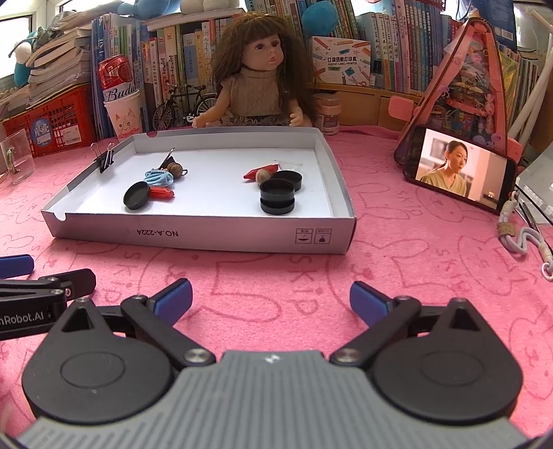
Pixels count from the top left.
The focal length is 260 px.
Input: Which would the camera see as farther away: the surface at [146, 192] or the doll near [259, 69]?
Output: doll near [259, 69]
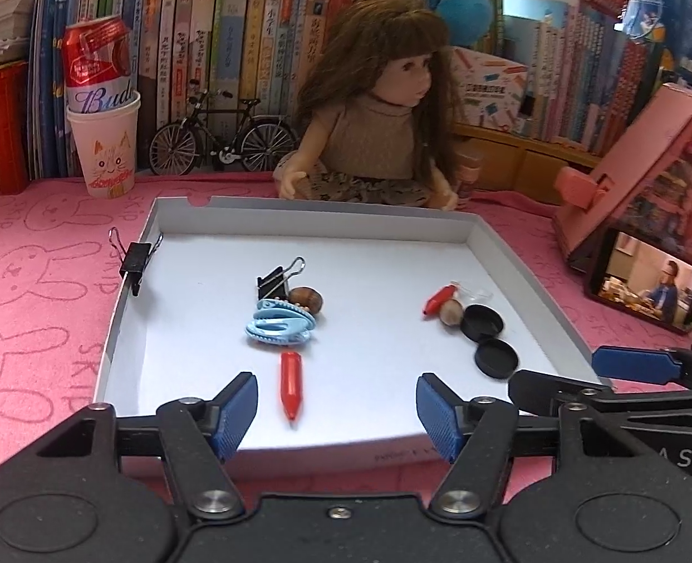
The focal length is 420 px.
Input: Which would the camera see as farther away: the white tray near [521, 274] or the doll near [387, 119]?
Output: doll
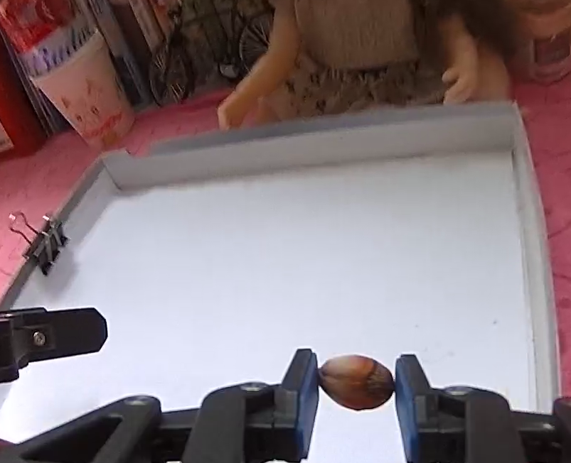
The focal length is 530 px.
Input: Which would the camera see as farther away: the surface at [113, 106] or the surface at [200, 453]?
Output: surface at [113, 106]
